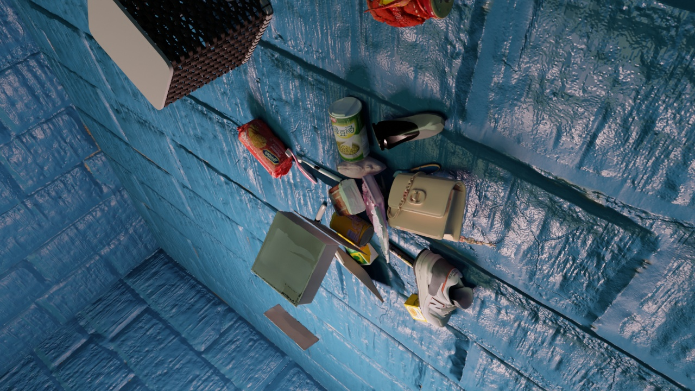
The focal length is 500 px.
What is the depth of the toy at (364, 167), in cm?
107.2
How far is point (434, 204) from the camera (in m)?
0.94
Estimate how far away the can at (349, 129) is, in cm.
101.6
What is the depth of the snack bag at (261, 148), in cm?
132.1
